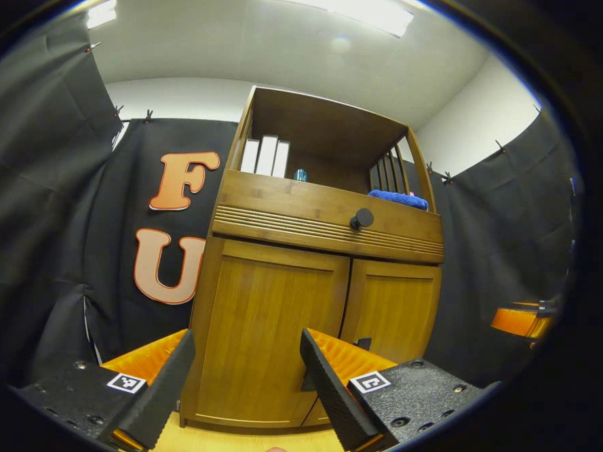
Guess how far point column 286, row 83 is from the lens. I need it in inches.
around 67.9 inches

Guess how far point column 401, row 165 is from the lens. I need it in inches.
around 27.6 inches

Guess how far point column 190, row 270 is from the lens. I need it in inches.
around 28.3 inches

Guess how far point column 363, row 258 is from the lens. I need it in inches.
around 16.3 inches

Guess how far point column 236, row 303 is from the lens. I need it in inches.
around 12.6 inches

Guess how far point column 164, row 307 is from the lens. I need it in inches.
around 26.2 inches

